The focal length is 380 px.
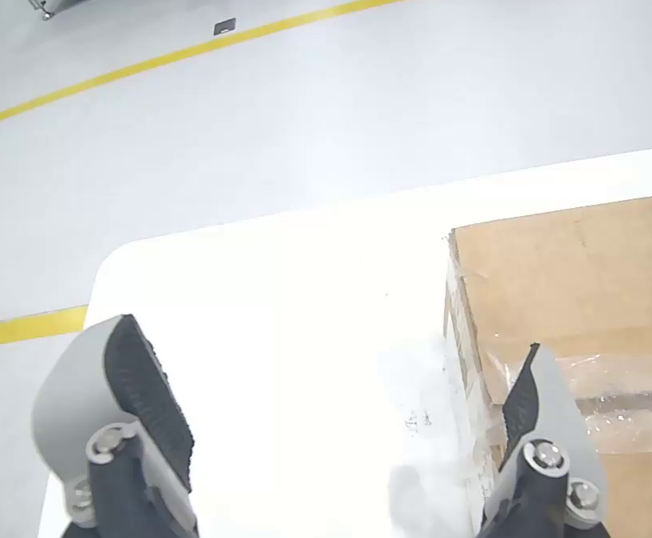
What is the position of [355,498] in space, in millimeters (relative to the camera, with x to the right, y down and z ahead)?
(27, 205, 314)

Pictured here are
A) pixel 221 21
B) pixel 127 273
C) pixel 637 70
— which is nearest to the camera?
pixel 127 273

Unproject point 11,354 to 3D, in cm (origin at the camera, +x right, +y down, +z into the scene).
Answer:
(-109.2, 28.8, 127.7)

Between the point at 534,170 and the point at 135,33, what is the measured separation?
2.527 m

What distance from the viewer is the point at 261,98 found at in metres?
1.698

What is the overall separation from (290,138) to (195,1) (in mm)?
1391

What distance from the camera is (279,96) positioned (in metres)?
1.677

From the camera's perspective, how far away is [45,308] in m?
1.357

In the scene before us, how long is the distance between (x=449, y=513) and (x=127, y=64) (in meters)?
2.480

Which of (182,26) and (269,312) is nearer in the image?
(269,312)

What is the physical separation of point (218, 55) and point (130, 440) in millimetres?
2188

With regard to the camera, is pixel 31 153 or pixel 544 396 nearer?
pixel 544 396

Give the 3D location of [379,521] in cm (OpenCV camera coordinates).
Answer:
(4.7, 21.8, 29.9)

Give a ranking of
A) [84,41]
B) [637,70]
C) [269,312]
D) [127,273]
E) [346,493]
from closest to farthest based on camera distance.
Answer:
[346,493]
[269,312]
[127,273]
[637,70]
[84,41]

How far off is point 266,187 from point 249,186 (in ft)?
0.226

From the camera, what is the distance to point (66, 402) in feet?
0.283

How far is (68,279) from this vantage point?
4.614ft

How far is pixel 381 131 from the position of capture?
1.441 metres

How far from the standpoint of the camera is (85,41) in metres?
2.391

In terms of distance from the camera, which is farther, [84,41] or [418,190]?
[84,41]

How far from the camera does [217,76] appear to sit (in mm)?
1857

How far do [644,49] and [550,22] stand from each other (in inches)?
14.32

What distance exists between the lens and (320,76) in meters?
1.686
